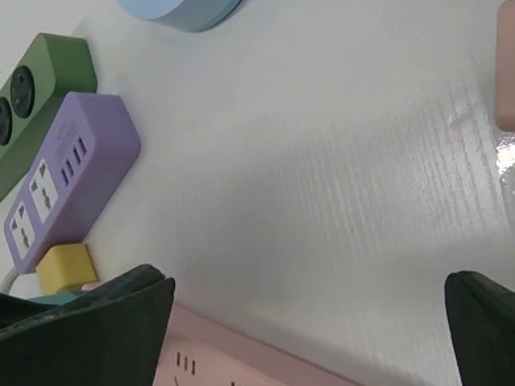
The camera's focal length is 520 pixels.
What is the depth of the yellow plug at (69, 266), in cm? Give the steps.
Actual size ≈ 4.0 cm
Opposite edges: (38, 277), (89, 260)
Size in pixels = √((89 - 38)² + (277 - 260)²) = 54 px
Depth = focal length · actual size / size in pixels = 520 · 4.0 / 54 = 38.5 cm
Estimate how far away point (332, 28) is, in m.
0.225
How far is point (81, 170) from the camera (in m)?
0.315
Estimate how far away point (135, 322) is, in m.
0.122
